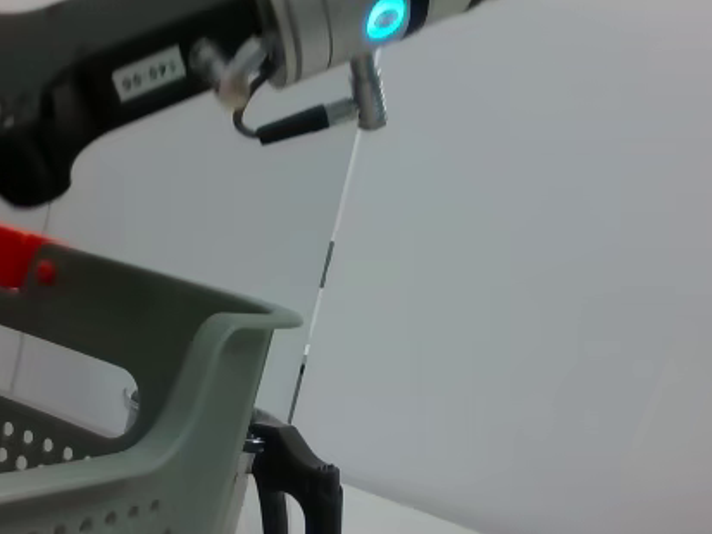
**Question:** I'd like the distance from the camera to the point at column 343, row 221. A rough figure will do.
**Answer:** Around 37 inches.

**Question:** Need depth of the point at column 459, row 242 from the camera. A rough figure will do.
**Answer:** Around 36 inches.

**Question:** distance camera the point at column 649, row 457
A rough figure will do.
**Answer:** Around 33 inches.

